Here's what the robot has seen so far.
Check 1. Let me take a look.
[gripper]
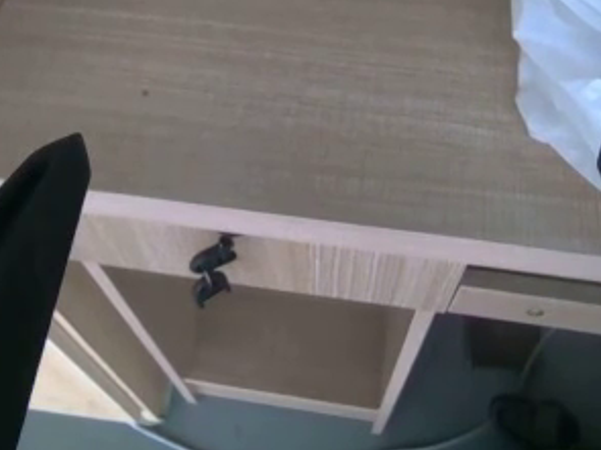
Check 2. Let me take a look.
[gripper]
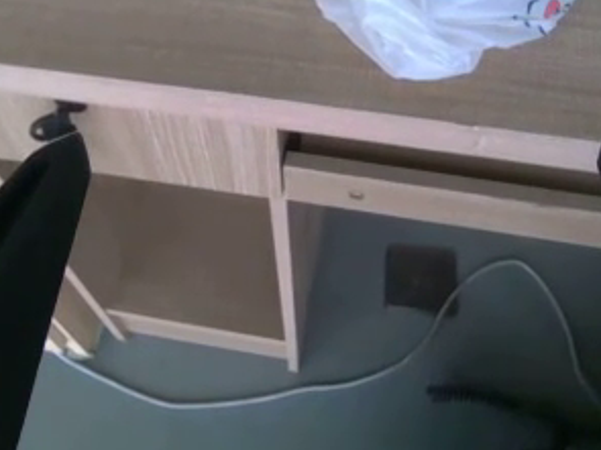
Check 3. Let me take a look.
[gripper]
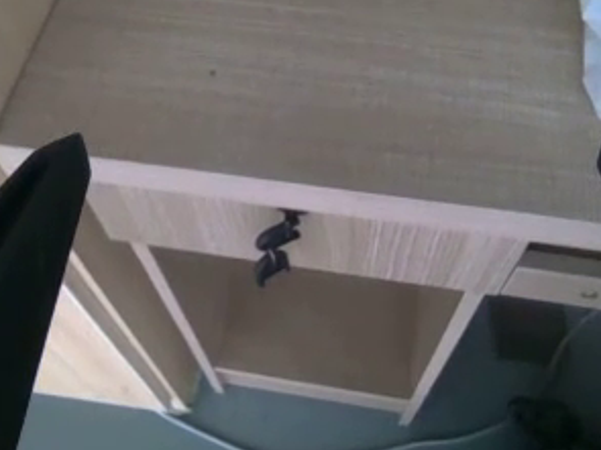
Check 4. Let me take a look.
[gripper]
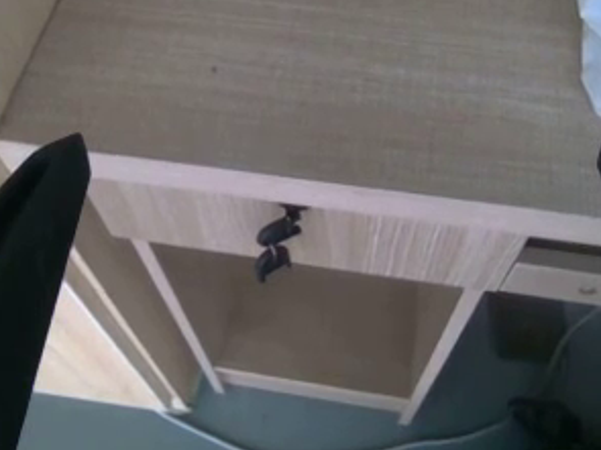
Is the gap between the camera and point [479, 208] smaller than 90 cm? Yes.
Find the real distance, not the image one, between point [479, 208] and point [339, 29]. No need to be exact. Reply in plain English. It's about 15 cm.
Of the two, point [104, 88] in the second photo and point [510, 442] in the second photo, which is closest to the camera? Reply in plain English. Point [104, 88] in the second photo is nearer.
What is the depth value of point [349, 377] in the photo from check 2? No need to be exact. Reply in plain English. 102 cm from the camera.
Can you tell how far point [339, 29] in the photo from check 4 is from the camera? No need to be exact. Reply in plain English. 41 cm, roughly.
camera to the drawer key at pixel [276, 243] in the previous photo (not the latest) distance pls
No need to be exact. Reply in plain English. The depth is 40 cm.
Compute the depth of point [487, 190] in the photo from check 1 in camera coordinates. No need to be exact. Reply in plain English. I'd estimate 36 cm.
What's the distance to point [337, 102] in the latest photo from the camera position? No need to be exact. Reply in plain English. The depth is 38 cm.
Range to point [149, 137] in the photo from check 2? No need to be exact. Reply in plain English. The depth is 47 cm.
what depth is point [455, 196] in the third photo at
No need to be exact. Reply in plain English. Roughly 35 cm.
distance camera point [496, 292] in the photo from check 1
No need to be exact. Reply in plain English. Somewhere near 44 cm.
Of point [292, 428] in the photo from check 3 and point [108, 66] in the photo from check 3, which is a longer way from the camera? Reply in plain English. Point [292, 428] in the photo from check 3 is the farther one.
